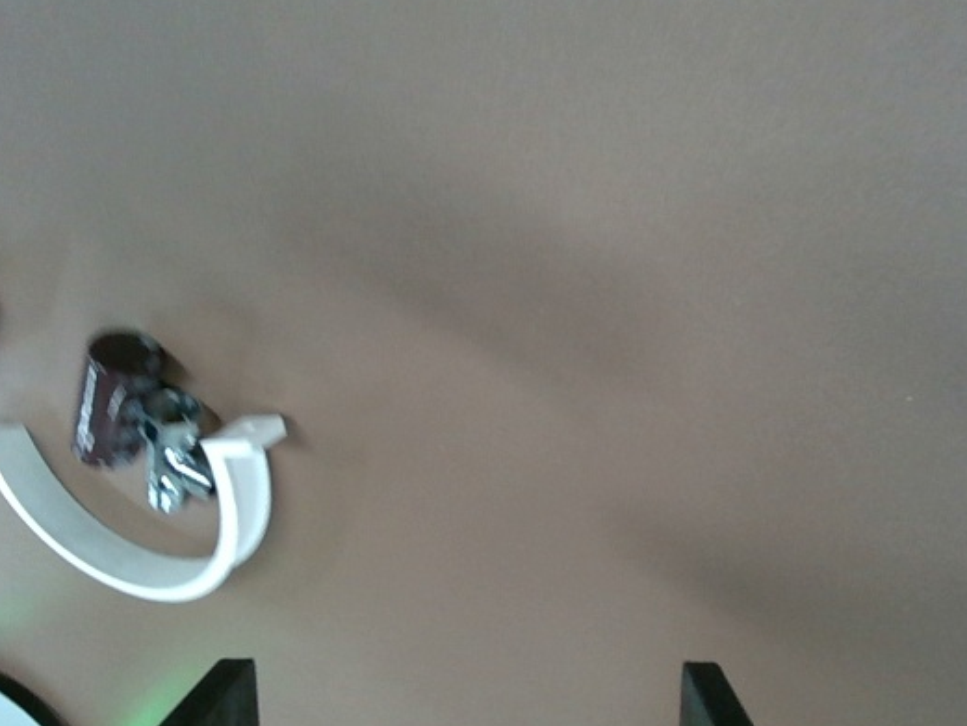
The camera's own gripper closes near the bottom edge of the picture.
[request] How close are the fingertips to the white curved clip @ (162,574), distance-wise?
[reply] Estimated at 26.9 cm.
